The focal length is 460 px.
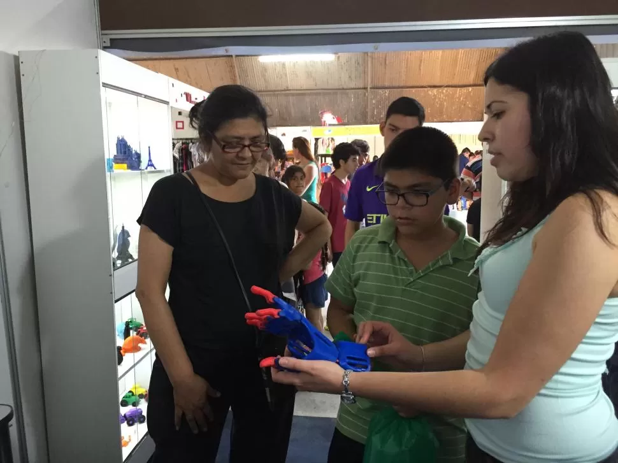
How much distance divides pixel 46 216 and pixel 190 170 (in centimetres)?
90

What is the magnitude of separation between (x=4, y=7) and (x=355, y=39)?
1449 mm

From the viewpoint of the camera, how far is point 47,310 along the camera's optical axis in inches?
75.3

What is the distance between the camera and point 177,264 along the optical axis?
127cm

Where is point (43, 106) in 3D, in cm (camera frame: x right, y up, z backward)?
(-104, 49, -180)

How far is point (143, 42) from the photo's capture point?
2262mm

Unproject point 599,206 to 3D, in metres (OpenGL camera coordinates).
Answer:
(0.42, 0.04, -0.66)

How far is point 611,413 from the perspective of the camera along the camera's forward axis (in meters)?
0.82

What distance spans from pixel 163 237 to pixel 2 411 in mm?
909

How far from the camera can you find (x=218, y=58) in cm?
645

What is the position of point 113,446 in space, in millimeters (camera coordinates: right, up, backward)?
(-844, -925, -1982)

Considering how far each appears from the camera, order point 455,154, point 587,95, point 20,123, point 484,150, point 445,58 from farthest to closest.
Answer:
point 445,58 → point 484,150 → point 20,123 → point 455,154 → point 587,95

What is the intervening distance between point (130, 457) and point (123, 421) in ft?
0.71

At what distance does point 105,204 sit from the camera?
1864mm

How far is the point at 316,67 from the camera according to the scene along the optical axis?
694cm

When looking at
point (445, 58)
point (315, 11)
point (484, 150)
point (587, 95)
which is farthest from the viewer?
point (445, 58)

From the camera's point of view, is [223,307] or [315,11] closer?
[223,307]

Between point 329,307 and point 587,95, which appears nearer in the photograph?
point 587,95

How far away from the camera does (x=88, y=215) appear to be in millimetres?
1872

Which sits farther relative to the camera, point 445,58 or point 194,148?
point 445,58

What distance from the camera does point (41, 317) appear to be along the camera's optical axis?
6.29 ft

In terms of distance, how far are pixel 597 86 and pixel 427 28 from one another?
1642 millimetres

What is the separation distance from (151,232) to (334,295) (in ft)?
1.72
